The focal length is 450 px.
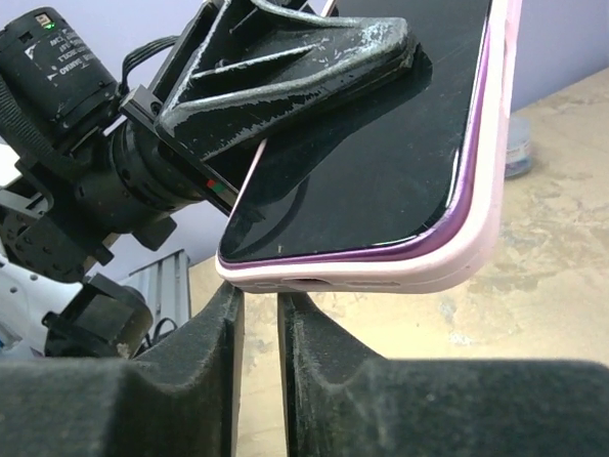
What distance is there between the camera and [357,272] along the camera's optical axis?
8.9 cm

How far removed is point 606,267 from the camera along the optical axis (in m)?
0.398

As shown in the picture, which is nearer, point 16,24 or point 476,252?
point 476,252

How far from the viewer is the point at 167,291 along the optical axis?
24.15 inches

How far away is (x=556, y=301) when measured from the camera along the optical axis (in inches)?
15.27

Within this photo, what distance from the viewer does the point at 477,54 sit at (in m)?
0.099

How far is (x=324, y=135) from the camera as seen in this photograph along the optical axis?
123mm

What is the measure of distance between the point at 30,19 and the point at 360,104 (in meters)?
0.176

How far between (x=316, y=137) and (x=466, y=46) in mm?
42

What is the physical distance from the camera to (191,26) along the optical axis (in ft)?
0.620

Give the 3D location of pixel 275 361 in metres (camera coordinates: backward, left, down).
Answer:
(-0.442, 0.030, 0.133)

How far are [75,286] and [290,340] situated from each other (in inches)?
12.89

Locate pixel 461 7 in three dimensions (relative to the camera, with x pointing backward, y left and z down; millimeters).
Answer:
(-114, -38, -55)

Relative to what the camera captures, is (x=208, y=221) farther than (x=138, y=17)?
Yes

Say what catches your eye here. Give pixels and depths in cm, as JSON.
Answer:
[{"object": "screen", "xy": [375, 147], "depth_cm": 10.6}, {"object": "pink case", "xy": [464, 252], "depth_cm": 8.0}]

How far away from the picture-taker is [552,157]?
555 mm

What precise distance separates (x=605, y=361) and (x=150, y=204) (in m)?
0.330

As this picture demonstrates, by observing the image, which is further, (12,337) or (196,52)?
(12,337)
